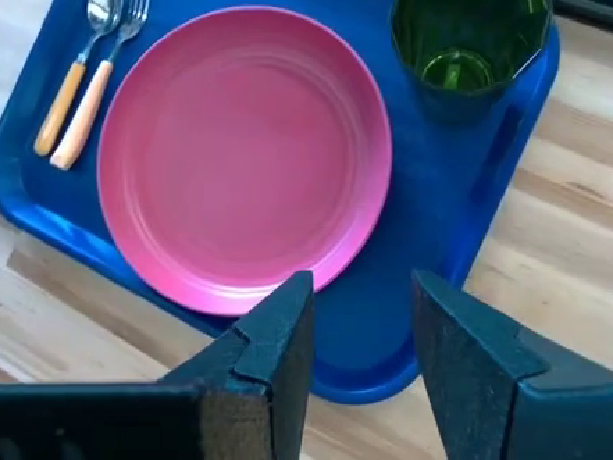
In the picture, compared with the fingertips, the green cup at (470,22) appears higher.
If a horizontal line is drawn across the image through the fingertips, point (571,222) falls above it.
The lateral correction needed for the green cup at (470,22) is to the right.
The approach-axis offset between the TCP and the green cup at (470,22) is 25 cm.
